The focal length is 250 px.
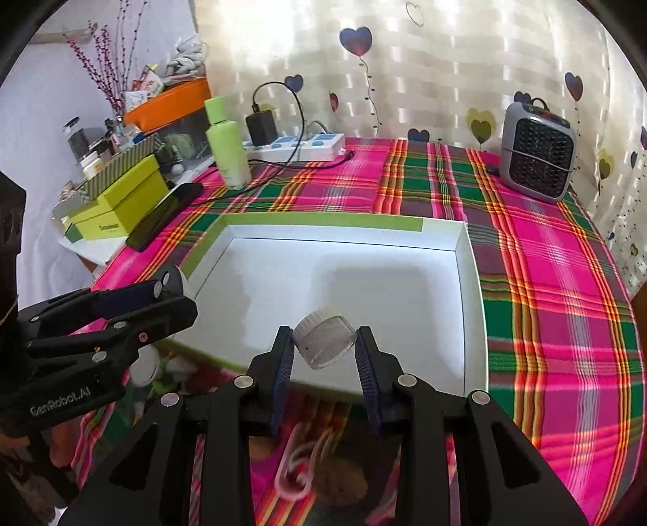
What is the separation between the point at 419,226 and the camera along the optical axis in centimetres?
19.9

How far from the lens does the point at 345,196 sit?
29.1 cm

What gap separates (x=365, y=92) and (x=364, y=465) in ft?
1.793

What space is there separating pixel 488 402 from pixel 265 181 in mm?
380

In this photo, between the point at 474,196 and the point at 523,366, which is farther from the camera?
the point at 474,196

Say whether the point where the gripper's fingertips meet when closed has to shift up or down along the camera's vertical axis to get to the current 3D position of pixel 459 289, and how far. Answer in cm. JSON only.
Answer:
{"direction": "up", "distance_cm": 2.2}

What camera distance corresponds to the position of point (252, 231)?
10.10 inches

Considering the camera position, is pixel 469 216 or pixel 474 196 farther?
pixel 474 196

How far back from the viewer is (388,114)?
0.411 metres

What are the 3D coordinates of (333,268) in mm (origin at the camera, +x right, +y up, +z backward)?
(10, 2, -218)

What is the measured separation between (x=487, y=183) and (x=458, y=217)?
0.125 metres

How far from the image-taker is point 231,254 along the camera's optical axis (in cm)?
25.4

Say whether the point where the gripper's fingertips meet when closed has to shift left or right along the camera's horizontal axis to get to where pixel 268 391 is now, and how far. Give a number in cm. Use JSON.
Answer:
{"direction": "left", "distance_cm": 1.9}

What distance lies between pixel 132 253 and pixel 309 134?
375 mm

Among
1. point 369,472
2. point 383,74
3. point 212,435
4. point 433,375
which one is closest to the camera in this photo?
point 212,435

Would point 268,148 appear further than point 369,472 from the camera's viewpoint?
Yes

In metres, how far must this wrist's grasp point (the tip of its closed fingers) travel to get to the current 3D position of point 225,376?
0.090

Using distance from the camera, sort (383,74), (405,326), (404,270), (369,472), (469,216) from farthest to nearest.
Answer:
(383,74), (469,216), (404,270), (405,326), (369,472)

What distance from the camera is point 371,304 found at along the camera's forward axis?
18.8 cm

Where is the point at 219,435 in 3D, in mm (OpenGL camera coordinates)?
(-28, -45, -53)

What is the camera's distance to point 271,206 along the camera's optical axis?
0.308m

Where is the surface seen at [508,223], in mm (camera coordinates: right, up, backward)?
(215, 55, -224)

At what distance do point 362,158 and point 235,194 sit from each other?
0.208 m

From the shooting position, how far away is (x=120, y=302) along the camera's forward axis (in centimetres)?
12.8

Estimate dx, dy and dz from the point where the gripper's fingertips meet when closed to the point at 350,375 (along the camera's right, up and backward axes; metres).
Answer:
(0.018, -0.033, -0.025)

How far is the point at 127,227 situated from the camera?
1.155 feet

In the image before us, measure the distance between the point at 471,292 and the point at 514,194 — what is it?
23.2 centimetres
